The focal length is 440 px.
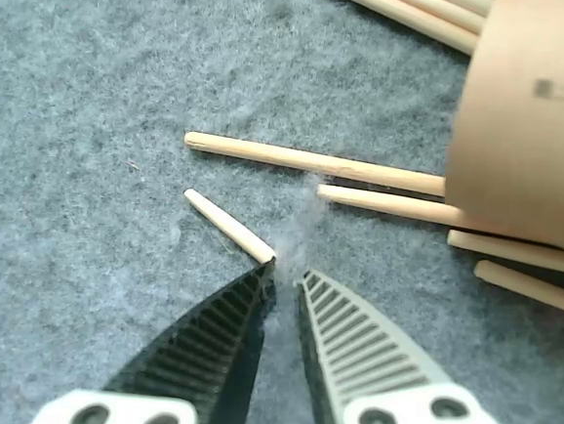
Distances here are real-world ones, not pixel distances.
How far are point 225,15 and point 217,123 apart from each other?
38 mm

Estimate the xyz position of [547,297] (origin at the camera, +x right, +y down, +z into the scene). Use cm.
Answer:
(7.5, 2.4, 12.3)

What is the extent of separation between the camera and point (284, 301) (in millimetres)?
140

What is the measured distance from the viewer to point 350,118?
5.57 inches

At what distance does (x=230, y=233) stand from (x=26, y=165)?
8.3 cm

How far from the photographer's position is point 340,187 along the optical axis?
0.137 m

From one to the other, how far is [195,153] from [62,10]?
0.257 feet

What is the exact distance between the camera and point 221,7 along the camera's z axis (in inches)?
6.04

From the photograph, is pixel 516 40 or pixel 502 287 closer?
pixel 516 40

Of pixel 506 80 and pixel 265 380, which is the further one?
pixel 265 380

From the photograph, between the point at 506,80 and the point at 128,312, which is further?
the point at 128,312

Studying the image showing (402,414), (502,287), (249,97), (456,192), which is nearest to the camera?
(402,414)

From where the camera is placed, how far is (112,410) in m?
0.072

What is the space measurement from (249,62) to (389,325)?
0.324ft

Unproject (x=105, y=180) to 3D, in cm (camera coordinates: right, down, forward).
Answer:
(-6.2, -1.1, 15.6)

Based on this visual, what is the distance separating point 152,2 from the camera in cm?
15.9

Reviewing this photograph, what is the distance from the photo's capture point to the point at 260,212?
0.144 metres

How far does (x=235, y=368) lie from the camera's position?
9.3 centimetres

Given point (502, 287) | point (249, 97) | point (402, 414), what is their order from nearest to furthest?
point (402, 414) → point (502, 287) → point (249, 97)

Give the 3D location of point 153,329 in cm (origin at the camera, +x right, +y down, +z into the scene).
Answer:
(-4.3, 3.9, 14.8)

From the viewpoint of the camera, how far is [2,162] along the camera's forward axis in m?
0.165

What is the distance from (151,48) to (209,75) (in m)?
0.024

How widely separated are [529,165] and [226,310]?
74 mm
